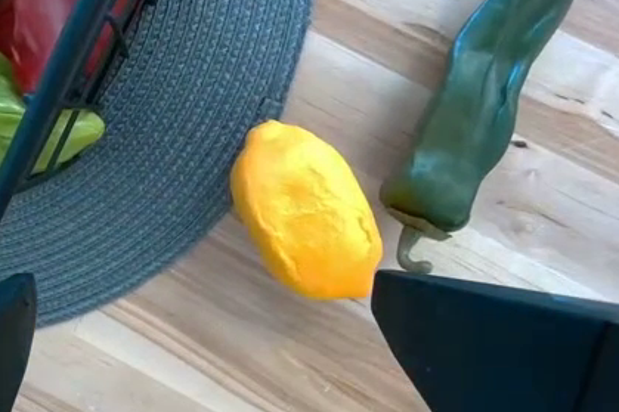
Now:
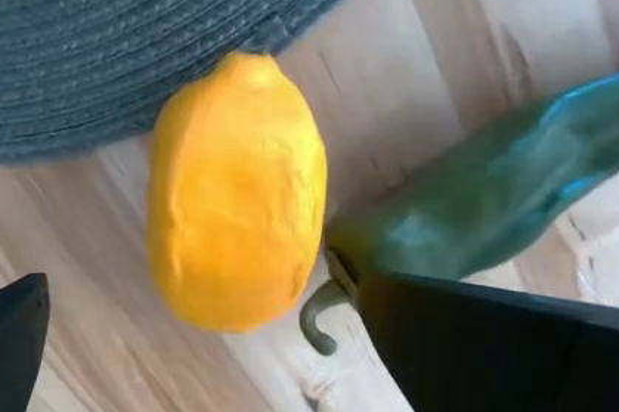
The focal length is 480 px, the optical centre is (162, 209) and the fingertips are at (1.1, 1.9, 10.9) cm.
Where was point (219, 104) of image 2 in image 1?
[256, 157]
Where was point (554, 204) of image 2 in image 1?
[507, 94]
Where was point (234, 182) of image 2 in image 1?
[288, 192]
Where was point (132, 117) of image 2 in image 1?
[218, 201]
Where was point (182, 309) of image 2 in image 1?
[309, 290]
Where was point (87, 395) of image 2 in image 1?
out of view
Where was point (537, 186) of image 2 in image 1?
[482, 90]
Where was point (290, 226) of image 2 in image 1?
[336, 198]
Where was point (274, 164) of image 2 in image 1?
[303, 170]
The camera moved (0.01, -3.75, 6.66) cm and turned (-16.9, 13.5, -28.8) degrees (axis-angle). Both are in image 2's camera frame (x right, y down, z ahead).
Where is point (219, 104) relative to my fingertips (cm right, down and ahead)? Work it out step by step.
Match in image 1: (256, 157)
Lens distortion: small
With the camera's turn undone = (256, 157) rotated by (16.9, -13.5, 28.8) degrees = (198, 41)
Disparity in y = 41 - 104 = -63 px
Pixels from centre = 41 - 209 = -168 px
Depth = (focal length · move down - pixels from centre · move ahead) / disparity = (480 · (-3.75) - (-168) · 6.66) / (-63) = (-1800 - (-1118.88)) / (-63) = -681.12 / (-63) = 10.8 cm
Right of the camera = (x - centre x) · depth / focal length = (219 - 162) · 10.8 / 480 = 1.3 cm
Down from the camera = (y - centre y) · depth / focal length = (104 - 209) · 10.8 / 480 = -2.4 cm
From the fingertips = (right, down, depth) - fingertips = (1.3, -2.4, 10.8) - (1.1, 1.9, 10.9) = (0.2, -4.3, -0.1) cm
Would the fingertips close on that exact spot? no
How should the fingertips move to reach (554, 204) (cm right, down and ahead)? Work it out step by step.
Match in image 1: (507, 94)
Lens distortion: small
With the camera's turn undone = (507, 94) rotated by (16.9, -13.5, 28.8) degrees = (419, 112)
Disparity in x = 419 - 554 = -135 px
Pixels from centre = 419 - 162 = 257 px
Depth = (focal length · move right - pixels from centre · move ahead) / disparity = (480 · 0.01 - 257 · 6.66) / (-135) = (4.8 - 1711.62) / (-135) = -1706.82 / (-135) = 12.6 cm
Right of the camera = (x - centre x) · depth / focal length = (554 - 162) · 12.6 / 480 = 10.3 cm
Down from the camera = (y - centre y) · depth / focal length = (204 - 209) · 12.6 / 480 = -0.1 cm
From the fingertips = (right, down, depth) - fingertips = (10.3, -0.1, 12.6) - (1.1, 1.9, 10.9) = (9.2, -2.0, 1.7) cm
Would the fingertips close on that exact spot? no
